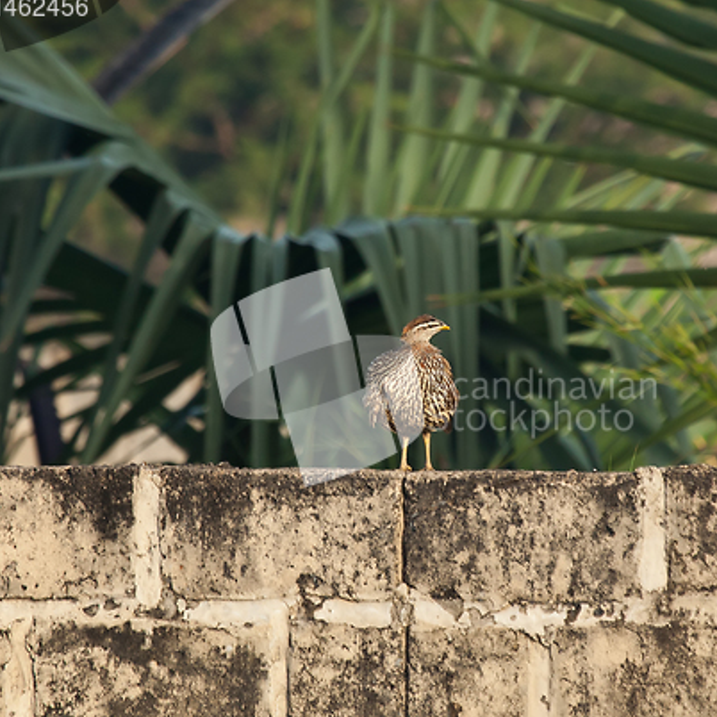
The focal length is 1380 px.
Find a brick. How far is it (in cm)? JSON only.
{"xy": [150, 685], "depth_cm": 241.3}
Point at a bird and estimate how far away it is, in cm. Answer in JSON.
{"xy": [412, 387], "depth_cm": 237.7}
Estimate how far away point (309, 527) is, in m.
2.404
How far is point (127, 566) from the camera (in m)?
2.440
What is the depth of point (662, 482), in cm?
235.6
